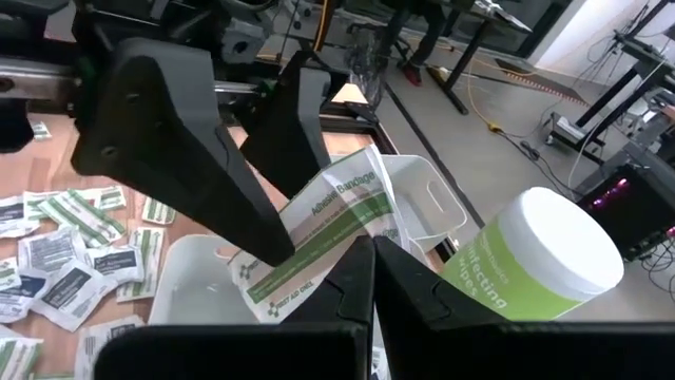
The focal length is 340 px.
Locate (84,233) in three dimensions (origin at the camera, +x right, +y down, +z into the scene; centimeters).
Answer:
(-27.3, 4.7, 35.6)

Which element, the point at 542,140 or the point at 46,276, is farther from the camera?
the point at 542,140

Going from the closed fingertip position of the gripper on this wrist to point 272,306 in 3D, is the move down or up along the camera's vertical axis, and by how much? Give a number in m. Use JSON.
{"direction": "down", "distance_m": 0.027}

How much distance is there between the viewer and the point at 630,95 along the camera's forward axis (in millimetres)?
2849

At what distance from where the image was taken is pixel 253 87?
0.170 metres

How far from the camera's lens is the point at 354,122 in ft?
2.197

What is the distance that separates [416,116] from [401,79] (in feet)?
1.821

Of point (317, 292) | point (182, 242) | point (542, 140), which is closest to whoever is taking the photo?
point (317, 292)

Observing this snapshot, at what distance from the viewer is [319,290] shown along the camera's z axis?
69 millimetres

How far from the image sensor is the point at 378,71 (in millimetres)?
2190

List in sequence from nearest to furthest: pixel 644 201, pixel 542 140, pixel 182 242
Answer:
pixel 182 242, pixel 644 201, pixel 542 140

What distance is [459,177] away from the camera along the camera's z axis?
231.2 cm

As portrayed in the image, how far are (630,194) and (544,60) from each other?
117.75 inches

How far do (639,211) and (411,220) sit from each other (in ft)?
8.004

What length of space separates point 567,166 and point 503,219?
10.875 feet

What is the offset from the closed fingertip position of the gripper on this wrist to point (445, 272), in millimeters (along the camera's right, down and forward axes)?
(105, 76, 280)

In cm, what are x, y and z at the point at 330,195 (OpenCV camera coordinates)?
(-0.5, 0.2, 12.1)

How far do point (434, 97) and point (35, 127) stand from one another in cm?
298.2

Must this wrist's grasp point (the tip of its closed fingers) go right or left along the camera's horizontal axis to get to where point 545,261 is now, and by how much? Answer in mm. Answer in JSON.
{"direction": "right", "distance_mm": 157}

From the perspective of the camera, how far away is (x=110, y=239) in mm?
362

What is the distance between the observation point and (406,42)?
10.806 ft

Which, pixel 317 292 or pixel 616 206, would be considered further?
pixel 616 206

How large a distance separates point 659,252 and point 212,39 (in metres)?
3.145

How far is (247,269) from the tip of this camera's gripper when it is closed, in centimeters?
5.8

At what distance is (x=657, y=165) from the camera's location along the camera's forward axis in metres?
2.249

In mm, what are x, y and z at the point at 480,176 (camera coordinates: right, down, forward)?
(972, -91, 2429)

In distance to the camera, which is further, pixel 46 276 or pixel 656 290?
pixel 656 290
